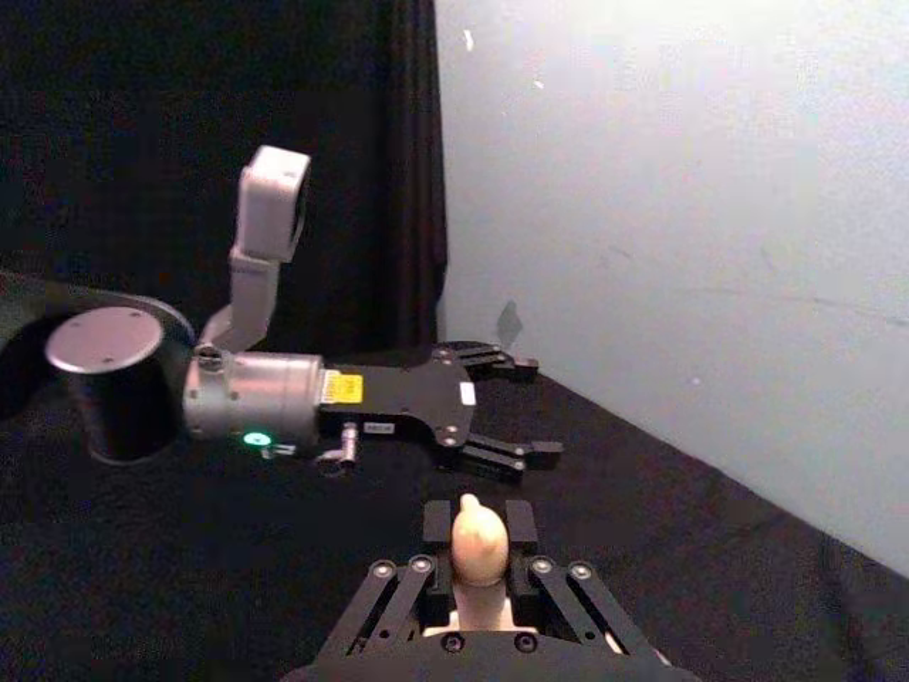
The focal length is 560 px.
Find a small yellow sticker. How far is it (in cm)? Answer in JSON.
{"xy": [343, 387], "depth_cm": 35.2}
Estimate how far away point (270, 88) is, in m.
0.83
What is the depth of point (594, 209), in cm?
64.5
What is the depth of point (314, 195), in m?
0.90
